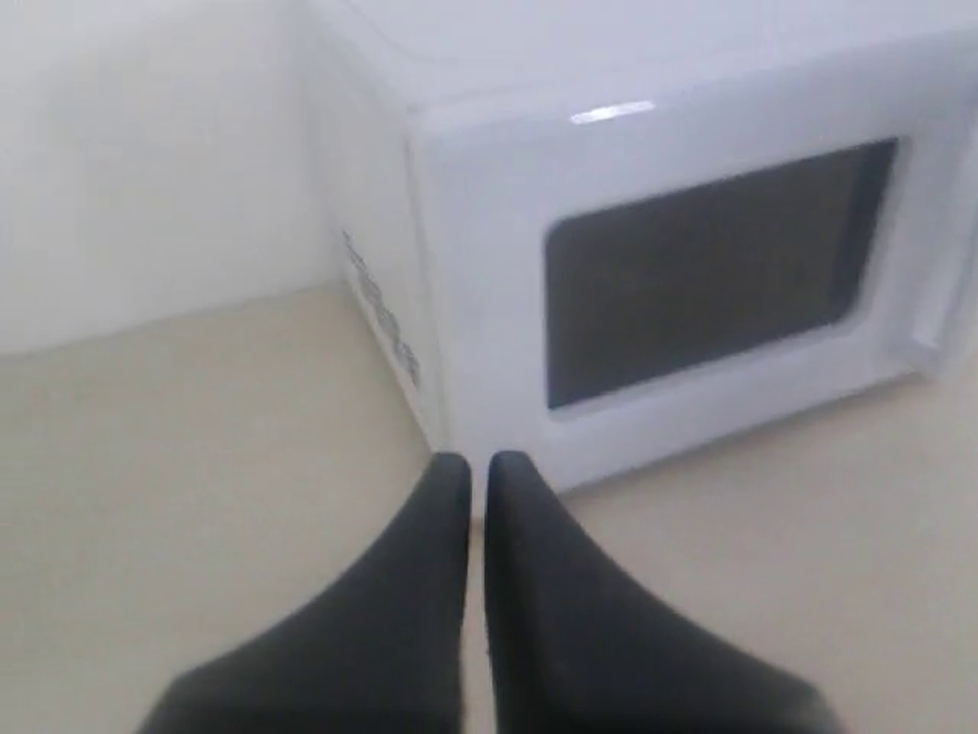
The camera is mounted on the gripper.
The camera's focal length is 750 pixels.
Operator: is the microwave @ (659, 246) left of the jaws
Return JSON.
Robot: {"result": false}
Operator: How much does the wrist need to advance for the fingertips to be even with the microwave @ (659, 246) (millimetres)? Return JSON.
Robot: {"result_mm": 269}
